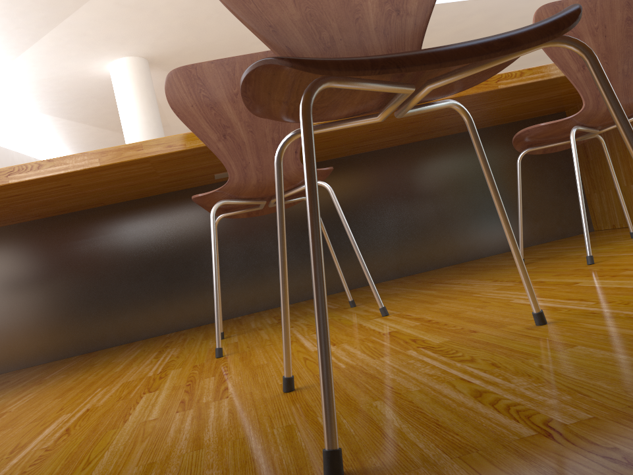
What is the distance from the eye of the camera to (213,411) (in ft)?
2.75

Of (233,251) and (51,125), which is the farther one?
(51,125)

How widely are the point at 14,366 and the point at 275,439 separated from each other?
1973 millimetres

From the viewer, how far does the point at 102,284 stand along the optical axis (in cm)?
231

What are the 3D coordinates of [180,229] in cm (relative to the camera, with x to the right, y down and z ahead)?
(-55, -3, 237)

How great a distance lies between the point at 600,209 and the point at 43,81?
5.88 meters

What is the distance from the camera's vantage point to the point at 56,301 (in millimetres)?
2279

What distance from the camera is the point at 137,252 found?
2.34m

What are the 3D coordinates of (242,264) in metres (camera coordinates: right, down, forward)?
(-0.30, 0.11, 2.40)

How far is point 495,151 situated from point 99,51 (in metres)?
4.82

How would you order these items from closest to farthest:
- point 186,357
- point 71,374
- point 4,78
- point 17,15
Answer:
point 186,357
point 71,374
point 17,15
point 4,78

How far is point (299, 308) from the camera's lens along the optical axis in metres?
2.14

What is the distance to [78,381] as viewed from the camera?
151 centimetres

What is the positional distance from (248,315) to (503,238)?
1159 mm

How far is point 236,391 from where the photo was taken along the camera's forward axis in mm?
943

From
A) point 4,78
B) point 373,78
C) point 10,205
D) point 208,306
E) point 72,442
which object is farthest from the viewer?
point 4,78

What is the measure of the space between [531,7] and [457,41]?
3.62 ft

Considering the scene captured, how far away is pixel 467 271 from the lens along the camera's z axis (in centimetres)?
209

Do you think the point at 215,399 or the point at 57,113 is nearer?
the point at 215,399

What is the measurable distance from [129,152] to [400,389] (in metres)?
1.19

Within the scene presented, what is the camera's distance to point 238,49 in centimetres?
680

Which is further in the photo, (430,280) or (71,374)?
(430,280)

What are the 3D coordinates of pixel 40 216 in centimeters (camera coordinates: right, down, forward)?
(-106, -8, 223)
